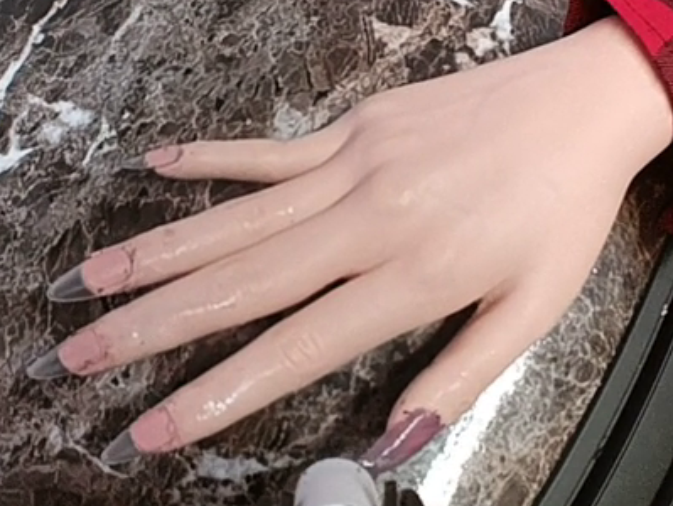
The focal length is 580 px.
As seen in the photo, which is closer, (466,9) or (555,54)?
(555,54)

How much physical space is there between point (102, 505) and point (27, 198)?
99mm

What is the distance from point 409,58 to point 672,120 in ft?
0.31

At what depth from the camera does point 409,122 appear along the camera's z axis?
16.0cm

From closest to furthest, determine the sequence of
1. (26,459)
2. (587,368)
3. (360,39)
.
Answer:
1. (26,459)
2. (587,368)
3. (360,39)

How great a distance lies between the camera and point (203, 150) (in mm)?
162

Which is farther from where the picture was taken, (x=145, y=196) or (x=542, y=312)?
(x=145, y=196)

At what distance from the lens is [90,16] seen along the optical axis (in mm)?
190

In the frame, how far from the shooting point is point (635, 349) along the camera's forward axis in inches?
6.90

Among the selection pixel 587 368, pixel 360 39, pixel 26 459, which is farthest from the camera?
pixel 360 39

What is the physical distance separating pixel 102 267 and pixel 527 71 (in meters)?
0.13

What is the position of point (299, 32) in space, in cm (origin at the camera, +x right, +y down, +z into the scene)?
(-1.3, -7.8, 19.5)

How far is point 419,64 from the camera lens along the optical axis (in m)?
0.20

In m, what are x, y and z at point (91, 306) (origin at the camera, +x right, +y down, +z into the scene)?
(-0.073, 0.017, 0.163)

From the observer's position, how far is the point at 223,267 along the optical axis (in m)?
0.14

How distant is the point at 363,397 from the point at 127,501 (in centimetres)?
7.5

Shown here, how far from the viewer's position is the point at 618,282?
7.13 inches

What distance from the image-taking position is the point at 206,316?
13.8 cm

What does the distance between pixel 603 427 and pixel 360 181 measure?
0.11 m

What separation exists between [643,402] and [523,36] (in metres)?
0.14

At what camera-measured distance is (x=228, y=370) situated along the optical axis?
0.14 metres

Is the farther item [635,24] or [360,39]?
[360,39]

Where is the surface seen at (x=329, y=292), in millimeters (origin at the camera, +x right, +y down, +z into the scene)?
(-2, 10, 149)
